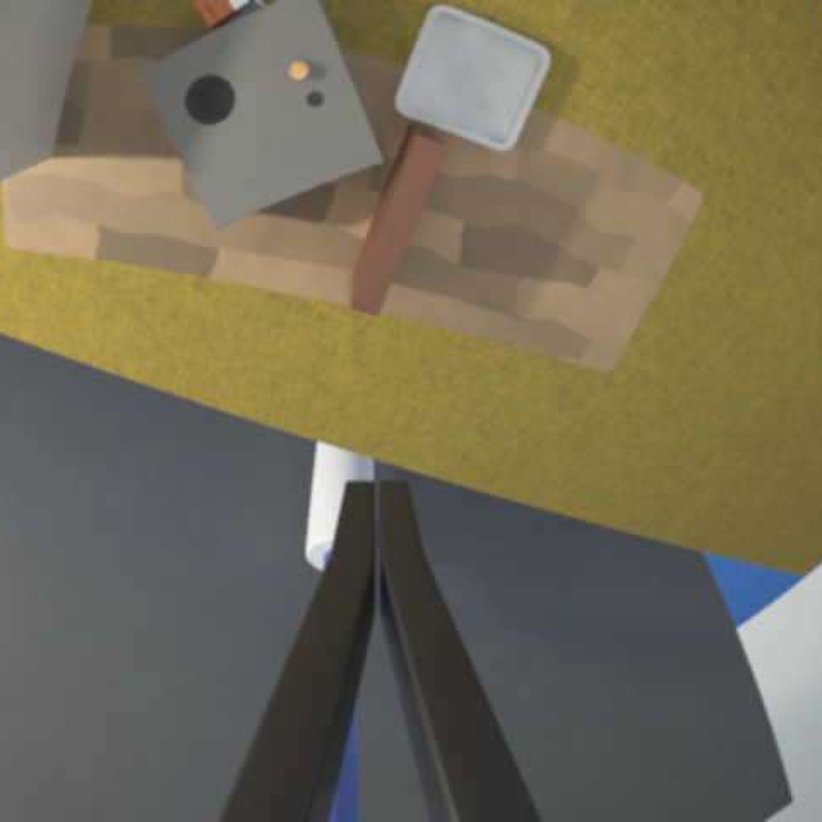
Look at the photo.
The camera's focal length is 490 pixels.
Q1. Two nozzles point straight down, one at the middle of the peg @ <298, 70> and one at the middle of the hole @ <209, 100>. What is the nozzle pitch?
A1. 0.06 meters

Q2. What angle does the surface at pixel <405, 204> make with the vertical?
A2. 90 degrees

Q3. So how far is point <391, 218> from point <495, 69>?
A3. 0.15 meters

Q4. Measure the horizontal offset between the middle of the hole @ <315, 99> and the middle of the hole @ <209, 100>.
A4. 0.07 meters

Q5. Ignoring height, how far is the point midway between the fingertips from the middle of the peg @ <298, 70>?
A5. 0.11 meters

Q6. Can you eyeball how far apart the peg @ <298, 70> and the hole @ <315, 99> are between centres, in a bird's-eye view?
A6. 0.02 meters

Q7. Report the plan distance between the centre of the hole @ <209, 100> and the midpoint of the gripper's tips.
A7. 0.14 meters

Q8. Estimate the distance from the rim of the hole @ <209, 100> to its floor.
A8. 0.04 meters

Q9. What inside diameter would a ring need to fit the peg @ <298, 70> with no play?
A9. 0.01 meters

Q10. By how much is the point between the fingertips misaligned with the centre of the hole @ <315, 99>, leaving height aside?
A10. 0.09 meters

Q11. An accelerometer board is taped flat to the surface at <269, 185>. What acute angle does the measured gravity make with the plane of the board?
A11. 90 degrees

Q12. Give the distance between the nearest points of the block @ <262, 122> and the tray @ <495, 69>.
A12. 0.02 meters

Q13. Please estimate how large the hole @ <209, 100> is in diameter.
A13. 0.03 meters

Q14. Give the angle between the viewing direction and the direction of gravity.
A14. 39 degrees

